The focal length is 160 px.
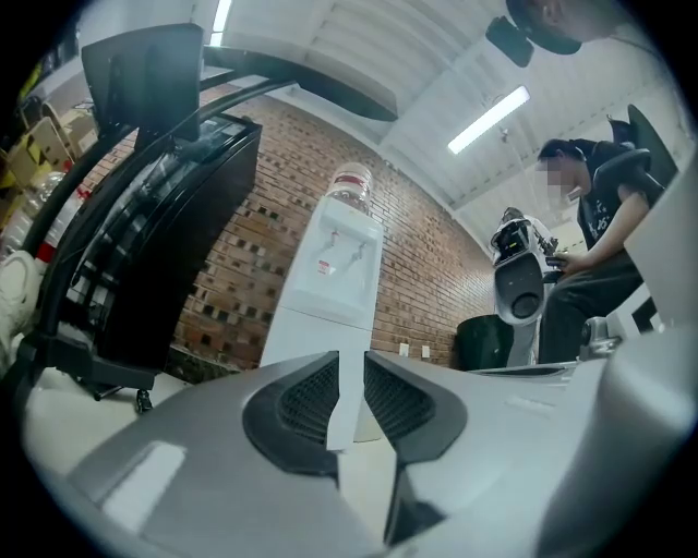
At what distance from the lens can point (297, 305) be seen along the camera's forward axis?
1.349ft

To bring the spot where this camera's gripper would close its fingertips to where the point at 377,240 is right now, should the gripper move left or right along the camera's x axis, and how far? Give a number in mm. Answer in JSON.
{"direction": "right", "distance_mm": 96}

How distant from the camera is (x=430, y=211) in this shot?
1.952 meters

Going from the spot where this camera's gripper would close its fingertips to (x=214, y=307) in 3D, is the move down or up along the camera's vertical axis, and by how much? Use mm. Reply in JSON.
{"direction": "down", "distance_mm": 88}

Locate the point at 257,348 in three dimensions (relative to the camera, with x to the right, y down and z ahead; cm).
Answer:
(-41.3, 32.2, 63.6)

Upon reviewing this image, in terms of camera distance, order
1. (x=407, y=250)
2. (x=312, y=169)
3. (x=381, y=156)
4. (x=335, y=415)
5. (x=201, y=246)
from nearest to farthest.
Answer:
(x=335, y=415) < (x=201, y=246) < (x=312, y=169) < (x=407, y=250) < (x=381, y=156)

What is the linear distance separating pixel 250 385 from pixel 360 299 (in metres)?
0.487

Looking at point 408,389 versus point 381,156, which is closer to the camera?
point 408,389

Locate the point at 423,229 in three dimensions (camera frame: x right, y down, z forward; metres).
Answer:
(0.795, -0.509, 1.694)

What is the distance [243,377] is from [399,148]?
2778 mm

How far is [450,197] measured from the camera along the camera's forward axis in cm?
256.2

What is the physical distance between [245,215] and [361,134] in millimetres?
1920

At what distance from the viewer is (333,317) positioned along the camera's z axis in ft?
1.470

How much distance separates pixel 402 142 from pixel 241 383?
275.2 centimetres

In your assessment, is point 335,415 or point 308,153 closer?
point 335,415

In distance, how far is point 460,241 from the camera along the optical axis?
2.255 meters

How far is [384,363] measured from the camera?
94mm

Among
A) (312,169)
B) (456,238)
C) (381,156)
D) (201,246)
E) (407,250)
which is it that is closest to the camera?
(201,246)

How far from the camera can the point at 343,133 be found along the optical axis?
1529mm

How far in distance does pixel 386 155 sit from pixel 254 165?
185.0cm

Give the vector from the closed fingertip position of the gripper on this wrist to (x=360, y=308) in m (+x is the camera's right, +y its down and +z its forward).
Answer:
(0.018, 0.045, 0.363)

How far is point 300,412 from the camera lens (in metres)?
0.070

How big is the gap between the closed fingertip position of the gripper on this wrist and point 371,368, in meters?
0.014

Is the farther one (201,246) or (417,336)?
(417,336)

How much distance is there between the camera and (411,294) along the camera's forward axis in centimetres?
126.3

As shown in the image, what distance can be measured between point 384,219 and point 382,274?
52.1cm

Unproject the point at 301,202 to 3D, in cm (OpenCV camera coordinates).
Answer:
(-32.0, -47.1, 98.0)
